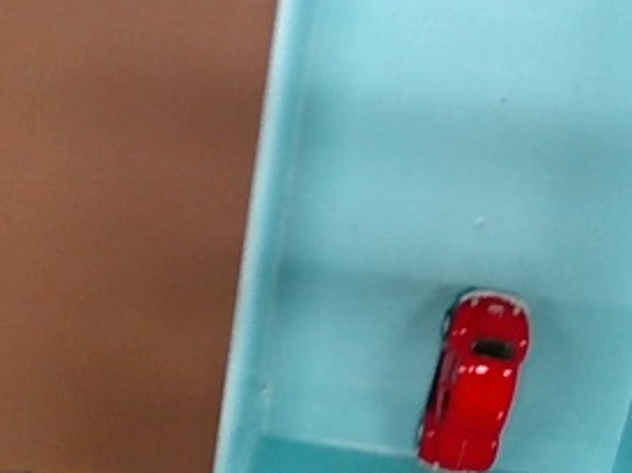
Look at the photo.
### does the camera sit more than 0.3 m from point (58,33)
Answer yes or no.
Yes

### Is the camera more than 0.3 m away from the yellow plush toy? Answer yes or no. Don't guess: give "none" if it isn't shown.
none

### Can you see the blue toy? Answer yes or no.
No

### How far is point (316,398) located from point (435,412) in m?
0.071

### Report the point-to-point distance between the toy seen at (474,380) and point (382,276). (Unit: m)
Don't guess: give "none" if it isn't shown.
0.077

